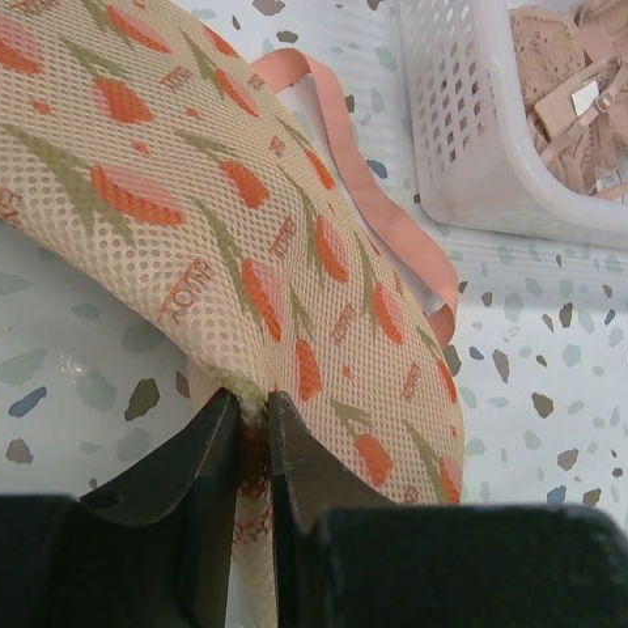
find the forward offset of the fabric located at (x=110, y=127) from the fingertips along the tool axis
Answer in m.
Projected onto the approach axis, the distance from the fingertips to the fabric located at (x=110, y=127) comes to 0.072 m.

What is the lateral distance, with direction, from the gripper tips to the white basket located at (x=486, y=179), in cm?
The left-right offset of the white basket located at (x=486, y=179) with respect to the end effector is 10.3 cm to the right.

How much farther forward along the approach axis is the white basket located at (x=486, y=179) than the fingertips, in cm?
Looking down the gripper's axis, the fingertips are behind the white basket located at (x=486, y=179) by 12.2 cm.

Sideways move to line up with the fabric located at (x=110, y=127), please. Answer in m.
The left/right gap between the gripper fingers and the fabric located at (x=110, y=127) measures 0.046 m to the left.

